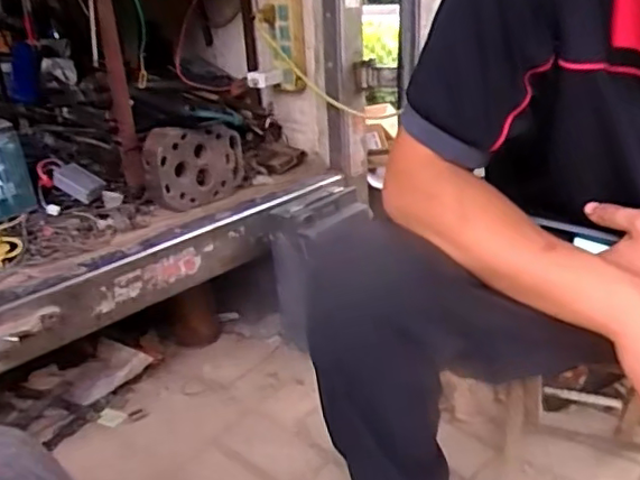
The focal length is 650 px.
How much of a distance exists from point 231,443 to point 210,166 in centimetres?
52.7

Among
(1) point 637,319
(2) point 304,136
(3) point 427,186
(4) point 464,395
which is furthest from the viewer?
(2) point 304,136

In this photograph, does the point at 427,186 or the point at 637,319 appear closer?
the point at 637,319

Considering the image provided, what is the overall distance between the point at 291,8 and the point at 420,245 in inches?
34.78

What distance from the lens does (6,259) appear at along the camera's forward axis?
106.1cm

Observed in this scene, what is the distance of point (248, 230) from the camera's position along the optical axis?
1.264 metres

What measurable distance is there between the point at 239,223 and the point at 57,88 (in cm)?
79.3

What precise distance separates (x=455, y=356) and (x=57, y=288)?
0.665 m

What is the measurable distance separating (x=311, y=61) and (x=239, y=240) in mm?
426

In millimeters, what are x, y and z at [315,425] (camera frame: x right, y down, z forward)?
(-8, 320, 1125)

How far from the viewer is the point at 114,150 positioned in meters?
1.386

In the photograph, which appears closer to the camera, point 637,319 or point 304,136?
point 637,319

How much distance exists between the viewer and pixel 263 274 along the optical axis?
4.534 feet

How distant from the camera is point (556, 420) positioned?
1.100 meters

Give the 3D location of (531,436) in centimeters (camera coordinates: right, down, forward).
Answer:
(33.6, 31.2, 103.4)

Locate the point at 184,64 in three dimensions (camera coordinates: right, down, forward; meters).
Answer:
(-0.345, -0.447, 1.657)

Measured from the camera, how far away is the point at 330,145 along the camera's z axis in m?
1.468

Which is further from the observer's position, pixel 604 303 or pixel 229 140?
pixel 229 140

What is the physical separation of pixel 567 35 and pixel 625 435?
70.8 cm

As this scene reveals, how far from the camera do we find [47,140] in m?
1.475

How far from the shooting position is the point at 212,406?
47.84 inches

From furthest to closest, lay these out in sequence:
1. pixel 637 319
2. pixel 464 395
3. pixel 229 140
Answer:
pixel 229 140, pixel 464 395, pixel 637 319

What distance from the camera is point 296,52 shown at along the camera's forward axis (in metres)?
1.390
